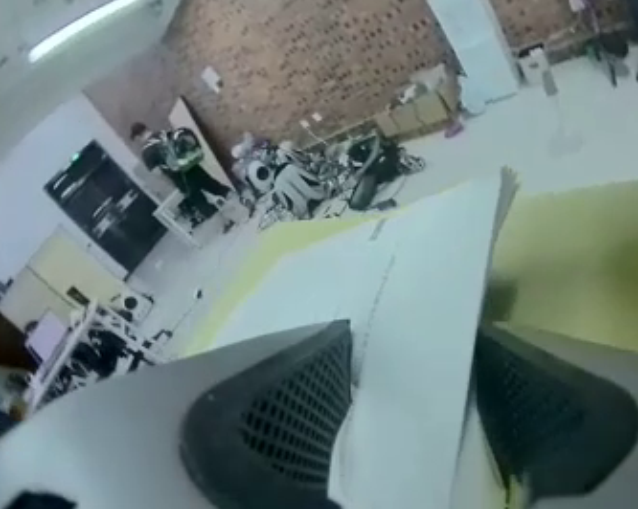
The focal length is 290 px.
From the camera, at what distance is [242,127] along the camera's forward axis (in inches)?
157.66

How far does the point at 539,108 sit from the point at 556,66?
617 mm

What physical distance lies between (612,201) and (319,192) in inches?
88.94

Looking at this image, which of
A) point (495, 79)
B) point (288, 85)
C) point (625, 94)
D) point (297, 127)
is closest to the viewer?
point (625, 94)

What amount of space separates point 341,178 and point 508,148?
1285mm

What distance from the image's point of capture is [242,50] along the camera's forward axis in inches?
111.57

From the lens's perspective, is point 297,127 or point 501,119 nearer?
point 501,119

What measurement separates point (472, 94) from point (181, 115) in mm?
4535

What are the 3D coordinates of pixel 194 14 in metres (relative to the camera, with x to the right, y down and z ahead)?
(-1.658, -2.622, 2.707)

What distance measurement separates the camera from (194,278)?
3447 millimetres

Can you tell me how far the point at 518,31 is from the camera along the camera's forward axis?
4.292 ft

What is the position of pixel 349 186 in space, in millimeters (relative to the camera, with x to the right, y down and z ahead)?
(221, -510, 2174)

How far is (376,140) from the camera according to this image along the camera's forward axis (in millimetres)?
2211

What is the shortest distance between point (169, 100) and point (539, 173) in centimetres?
539.6

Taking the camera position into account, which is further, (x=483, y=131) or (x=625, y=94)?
(x=483, y=131)

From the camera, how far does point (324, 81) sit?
2654 mm

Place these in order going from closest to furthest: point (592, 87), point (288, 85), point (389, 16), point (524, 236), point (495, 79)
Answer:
point (524, 236) → point (592, 87) → point (495, 79) → point (389, 16) → point (288, 85)

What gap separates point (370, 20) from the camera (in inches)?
73.19

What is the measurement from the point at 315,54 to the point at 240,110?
5.393 ft

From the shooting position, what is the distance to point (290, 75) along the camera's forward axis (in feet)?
9.22

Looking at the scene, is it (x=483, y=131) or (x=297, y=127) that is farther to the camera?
(x=297, y=127)

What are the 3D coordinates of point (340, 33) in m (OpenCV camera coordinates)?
(0.078, -1.919, 2.105)

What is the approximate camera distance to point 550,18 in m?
1.10
